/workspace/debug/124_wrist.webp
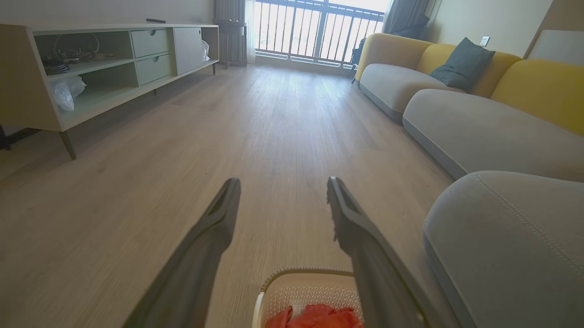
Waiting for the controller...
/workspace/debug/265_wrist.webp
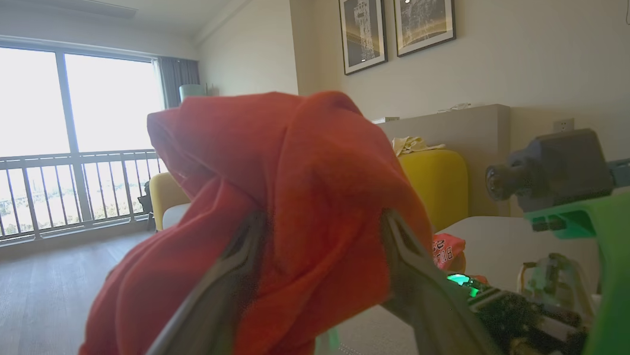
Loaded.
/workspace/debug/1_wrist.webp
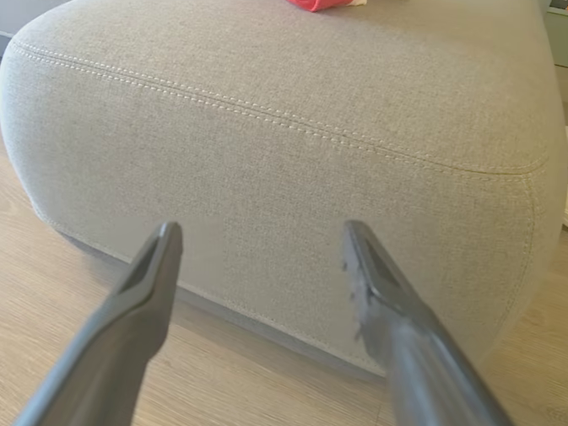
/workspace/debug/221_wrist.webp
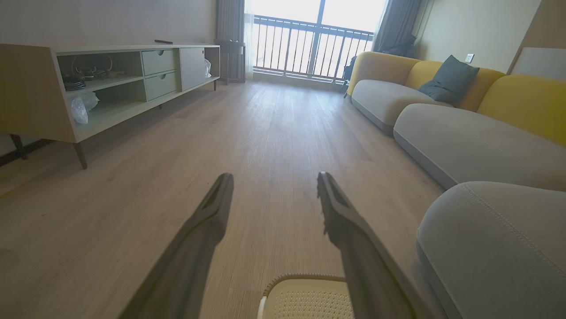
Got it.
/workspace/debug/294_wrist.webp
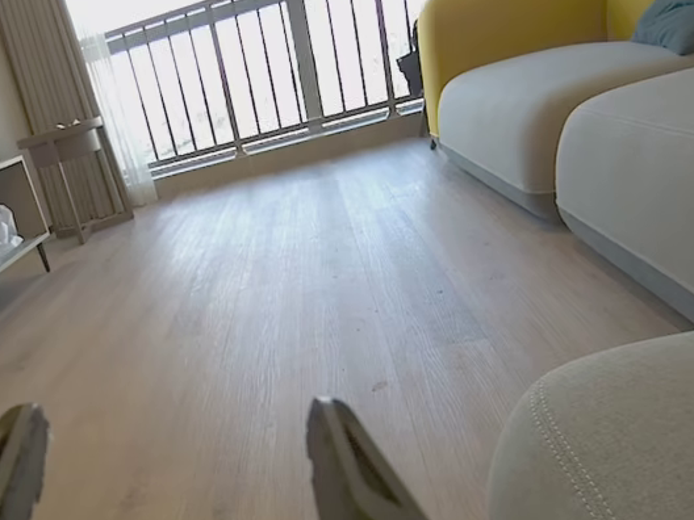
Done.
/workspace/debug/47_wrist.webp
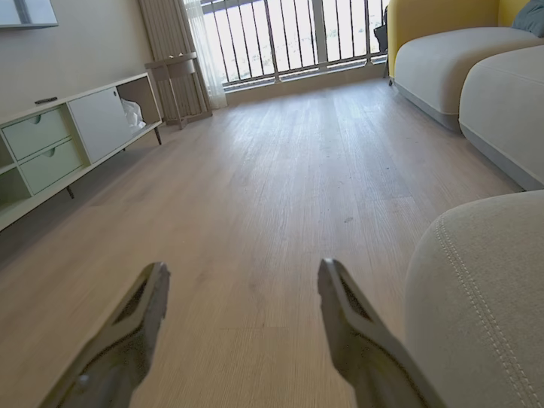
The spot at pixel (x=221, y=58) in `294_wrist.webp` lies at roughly 134 in from the camera.
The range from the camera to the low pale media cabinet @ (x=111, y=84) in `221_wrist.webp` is 40 in.
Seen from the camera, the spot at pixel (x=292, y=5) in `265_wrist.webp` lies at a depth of 90 in.
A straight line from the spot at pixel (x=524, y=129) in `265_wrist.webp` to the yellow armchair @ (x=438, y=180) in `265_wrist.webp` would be 25 in long.
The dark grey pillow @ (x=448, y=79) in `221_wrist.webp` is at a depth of 66 in.
